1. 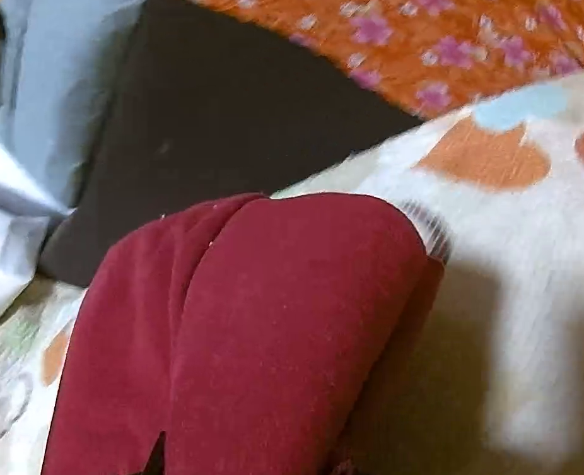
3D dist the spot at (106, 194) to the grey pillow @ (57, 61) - 19.4 cm
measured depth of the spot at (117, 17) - 32.0 cm
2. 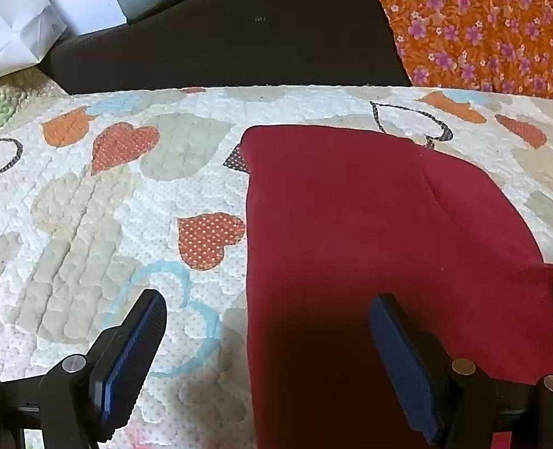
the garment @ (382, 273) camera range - 16.2 cm
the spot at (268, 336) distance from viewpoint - 15.0 cm
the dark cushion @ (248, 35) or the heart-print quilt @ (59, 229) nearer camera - the heart-print quilt
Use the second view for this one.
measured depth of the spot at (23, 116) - 43.0 cm
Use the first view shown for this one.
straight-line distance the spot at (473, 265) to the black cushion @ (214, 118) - 28.2 cm
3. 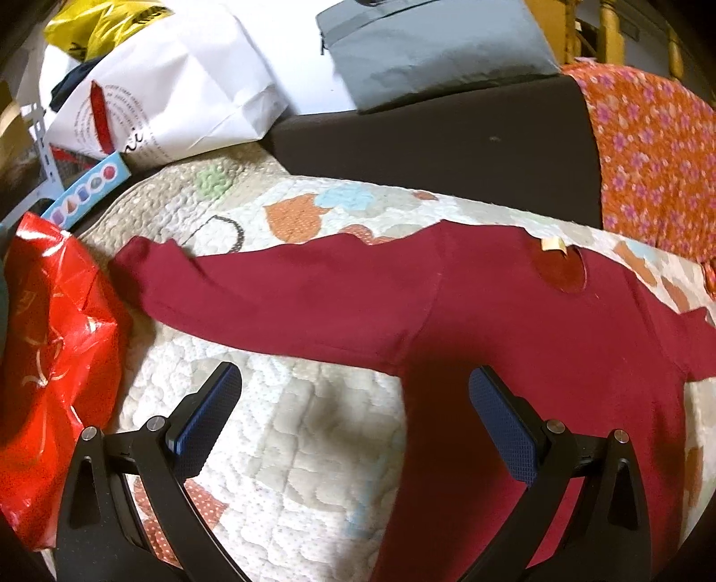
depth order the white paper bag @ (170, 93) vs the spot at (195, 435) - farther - the white paper bag @ (170, 93)
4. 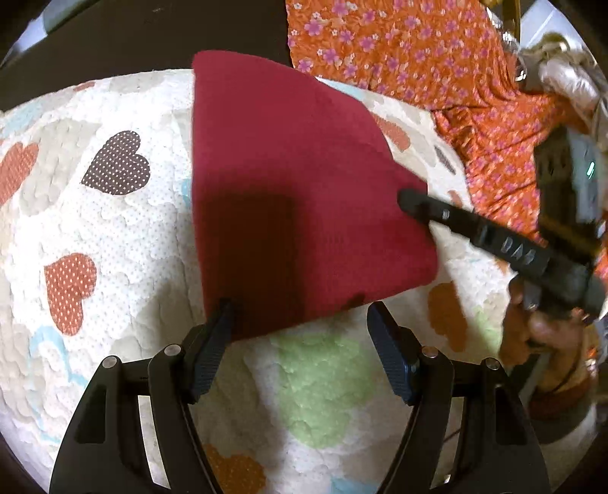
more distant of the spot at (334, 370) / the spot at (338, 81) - the spot at (338, 81)
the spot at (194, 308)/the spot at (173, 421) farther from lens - the spot at (194, 308)
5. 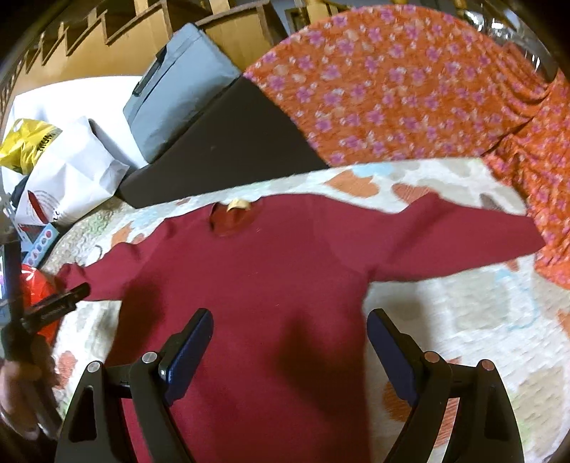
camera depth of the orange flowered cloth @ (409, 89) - 29.5 cm
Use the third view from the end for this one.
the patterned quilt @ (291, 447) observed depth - 17.1 cm
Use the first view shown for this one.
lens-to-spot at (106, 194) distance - 47.3 cm
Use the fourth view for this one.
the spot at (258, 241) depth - 13.7 cm
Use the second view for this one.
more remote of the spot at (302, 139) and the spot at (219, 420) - the spot at (302, 139)
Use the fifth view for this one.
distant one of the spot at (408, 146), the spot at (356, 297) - the spot at (408, 146)
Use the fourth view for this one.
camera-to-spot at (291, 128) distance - 15.4 cm
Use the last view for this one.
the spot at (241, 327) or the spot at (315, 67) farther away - the spot at (315, 67)
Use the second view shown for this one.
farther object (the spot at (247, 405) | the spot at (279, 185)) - the spot at (279, 185)
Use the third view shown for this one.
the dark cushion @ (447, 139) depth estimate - 35.4 cm
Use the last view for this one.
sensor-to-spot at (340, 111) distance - 36.1 cm
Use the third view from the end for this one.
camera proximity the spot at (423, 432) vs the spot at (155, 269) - the spot at (423, 432)
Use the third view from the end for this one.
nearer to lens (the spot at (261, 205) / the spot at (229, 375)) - the spot at (229, 375)
